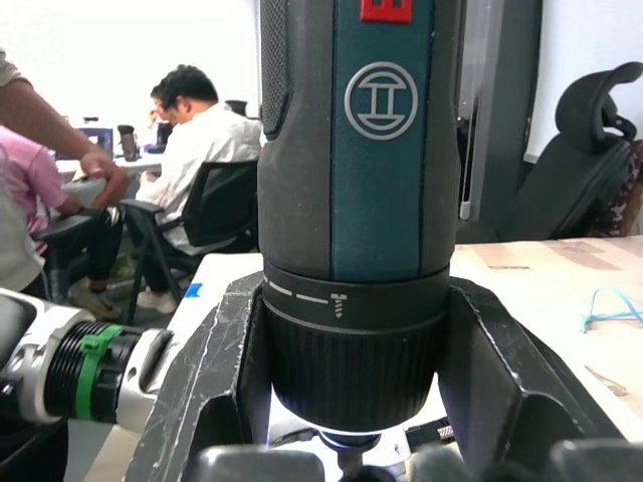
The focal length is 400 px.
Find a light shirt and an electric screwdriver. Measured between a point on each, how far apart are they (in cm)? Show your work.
Light shirt: at (219, 136), depth ~ 149.0 cm
Electric screwdriver: at (360, 171), depth ~ 6.5 cm
Gap across the image ~ 54.4 cm
Depth gap = 149.0 - 6.5 = 142.5 cm
Straight-line distance = sqrt(gap across the image**2 + depth gap**2) = sqrt(54.4**2 + 142.5**2) = 152.5 cm
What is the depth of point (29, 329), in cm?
21.9
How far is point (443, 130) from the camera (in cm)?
6.6
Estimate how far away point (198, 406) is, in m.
0.057
